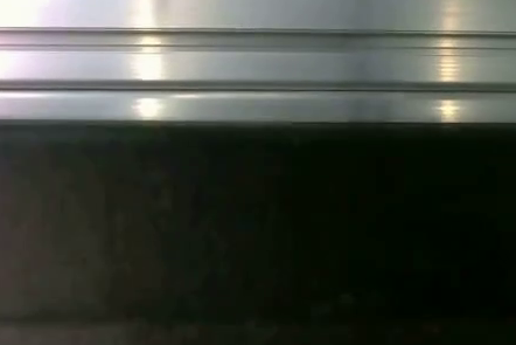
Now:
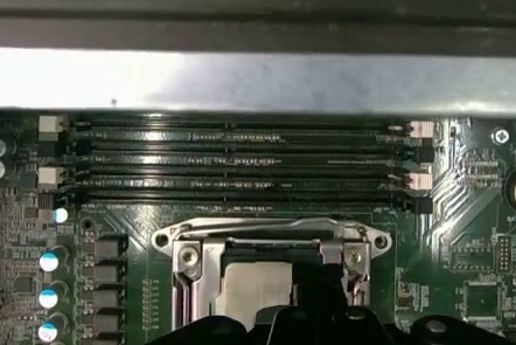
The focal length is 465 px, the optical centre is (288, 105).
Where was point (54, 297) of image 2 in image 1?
out of view
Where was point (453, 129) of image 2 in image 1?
hidden
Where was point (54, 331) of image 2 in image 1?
out of view
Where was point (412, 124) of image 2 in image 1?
hidden
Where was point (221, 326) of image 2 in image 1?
on the gripper
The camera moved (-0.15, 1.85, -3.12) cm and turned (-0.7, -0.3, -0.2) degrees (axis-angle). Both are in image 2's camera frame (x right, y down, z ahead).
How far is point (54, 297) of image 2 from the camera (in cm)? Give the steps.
Match in image 1: out of view, so can't triangulate
Estimated depth ≈ 18.7 cm
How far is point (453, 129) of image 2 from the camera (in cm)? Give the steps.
Match in image 1: hidden, so can't triangulate
Estimated depth ≈ 20.1 cm
